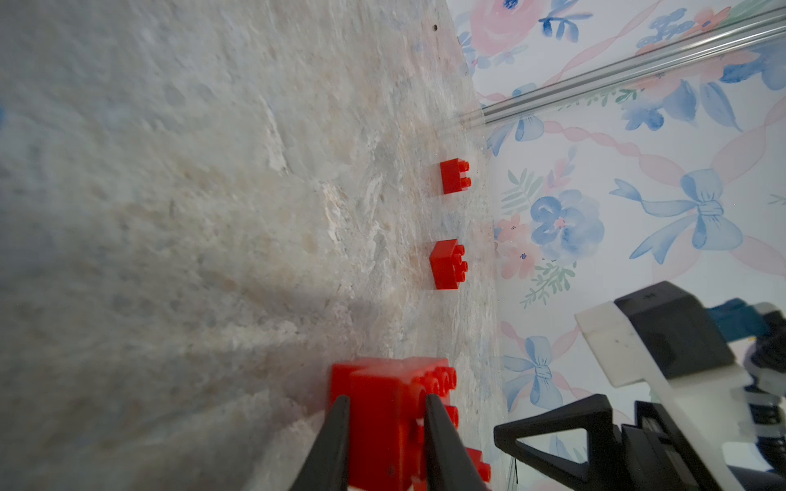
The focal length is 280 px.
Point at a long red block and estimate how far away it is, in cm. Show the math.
Position in the image: (454, 183)
Edge pixels: (454, 159), (457, 191)
Size in pixels = √((457 − 454)² + (191 − 159)²) = 32 px
Actual size ≈ 3.2 cm
Distance from the camera = focal length × actual size ÷ size in pixels = 280 × 3.2 ÷ 32 = 28.0 cm
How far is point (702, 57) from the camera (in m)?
0.519
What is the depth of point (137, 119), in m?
0.067
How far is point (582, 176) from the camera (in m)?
0.608
